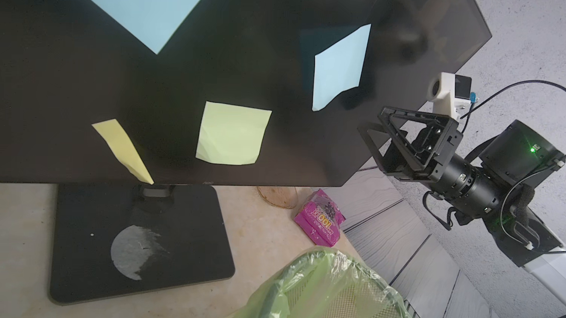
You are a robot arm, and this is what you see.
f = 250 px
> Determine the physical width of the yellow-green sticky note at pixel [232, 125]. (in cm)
roughly 7.6cm
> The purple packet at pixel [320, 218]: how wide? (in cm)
roughly 13.5cm
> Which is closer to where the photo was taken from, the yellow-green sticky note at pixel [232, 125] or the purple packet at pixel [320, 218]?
the yellow-green sticky note
